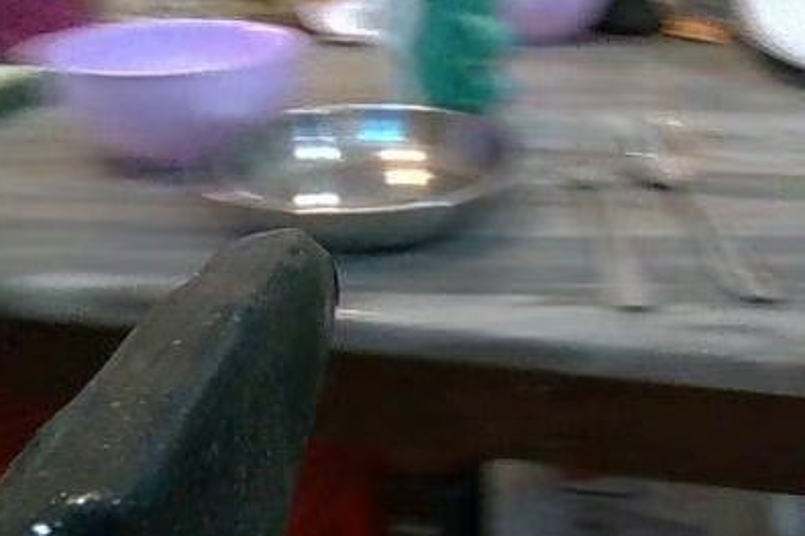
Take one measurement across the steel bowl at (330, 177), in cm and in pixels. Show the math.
Actual span ≈ 15.3 cm
Edge pixels: (212, 177), (510, 177)
Apparent span = 510 - 212 = 298 px
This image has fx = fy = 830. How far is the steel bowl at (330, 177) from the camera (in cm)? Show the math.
Distance from the camera = focal length × actual span / apparent span = 830 × 15.3 / 298 = 42.6 cm
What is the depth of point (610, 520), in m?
0.889
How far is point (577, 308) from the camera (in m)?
0.350
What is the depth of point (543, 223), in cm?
42.0
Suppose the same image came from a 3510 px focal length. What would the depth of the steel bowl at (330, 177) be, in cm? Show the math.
Distance from the camera = focal length × actual span / apparent span = 3510 × 15.3 / 298 = 180.2 cm
